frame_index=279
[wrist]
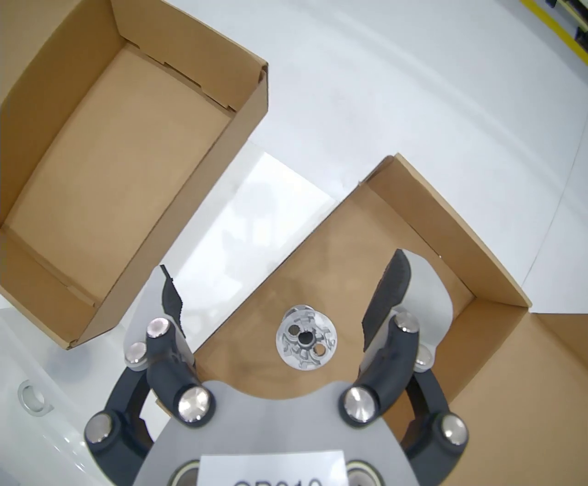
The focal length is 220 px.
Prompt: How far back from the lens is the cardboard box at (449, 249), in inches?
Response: 9.3 inches

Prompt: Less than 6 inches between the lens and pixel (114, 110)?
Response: No

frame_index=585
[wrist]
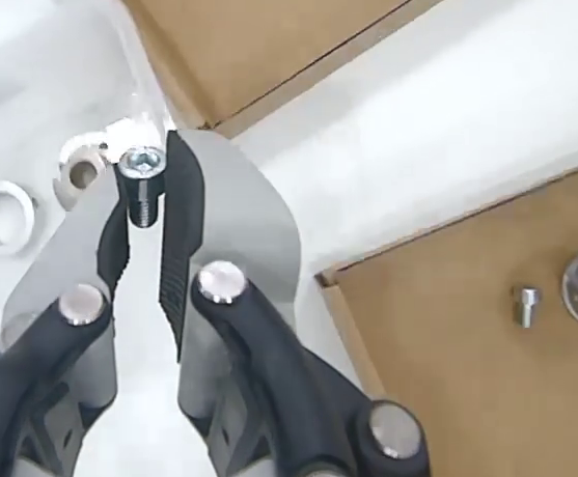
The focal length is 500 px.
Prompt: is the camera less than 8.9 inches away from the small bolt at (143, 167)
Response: Yes

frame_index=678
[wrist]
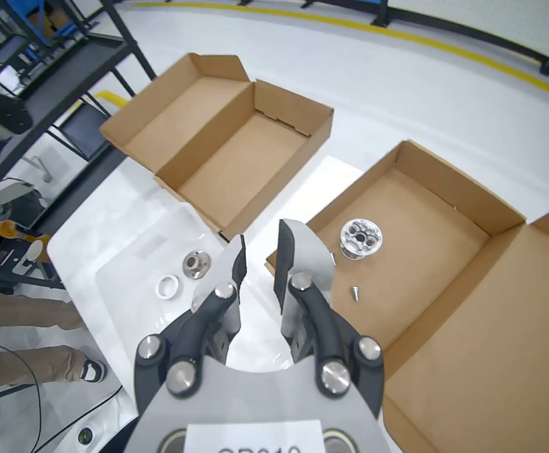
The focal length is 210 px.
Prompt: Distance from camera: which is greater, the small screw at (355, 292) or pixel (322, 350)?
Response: The small screw at (355, 292)

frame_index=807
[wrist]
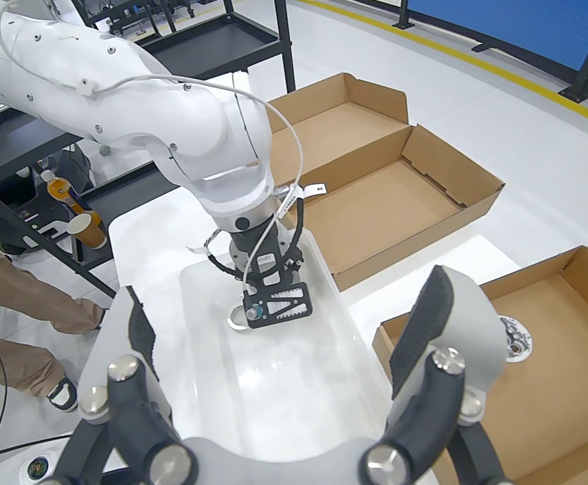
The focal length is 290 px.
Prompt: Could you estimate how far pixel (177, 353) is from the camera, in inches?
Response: 16.8 inches

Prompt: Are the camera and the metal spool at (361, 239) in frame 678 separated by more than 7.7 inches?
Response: Yes

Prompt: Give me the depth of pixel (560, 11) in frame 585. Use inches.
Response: 12.0 inches

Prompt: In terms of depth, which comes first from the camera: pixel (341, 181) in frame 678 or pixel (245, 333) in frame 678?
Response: Pixel (245, 333) in frame 678

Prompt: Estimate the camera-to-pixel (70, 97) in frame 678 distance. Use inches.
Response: 20.3 inches

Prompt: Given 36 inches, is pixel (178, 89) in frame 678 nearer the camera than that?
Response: Yes

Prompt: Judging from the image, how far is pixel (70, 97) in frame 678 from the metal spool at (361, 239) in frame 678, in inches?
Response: 31.1 inches

